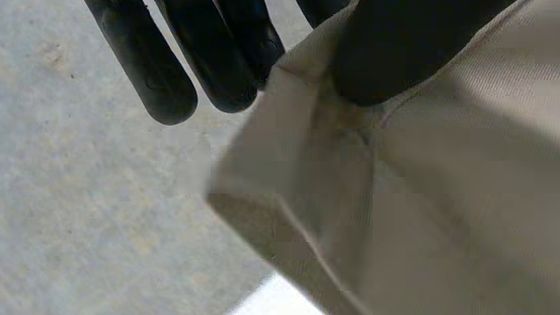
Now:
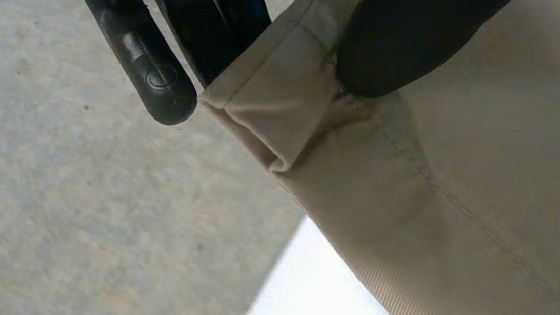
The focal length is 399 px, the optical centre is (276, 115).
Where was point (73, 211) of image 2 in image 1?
[129, 147]
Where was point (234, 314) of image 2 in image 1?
[238, 291]
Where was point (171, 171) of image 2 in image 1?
[223, 141]
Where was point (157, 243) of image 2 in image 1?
[191, 201]
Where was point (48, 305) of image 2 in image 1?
[81, 223]
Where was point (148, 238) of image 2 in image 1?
[185, 194]
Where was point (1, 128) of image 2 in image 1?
[93, 55]
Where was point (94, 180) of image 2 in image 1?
[155, 127]
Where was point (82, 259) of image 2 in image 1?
[123, 193]
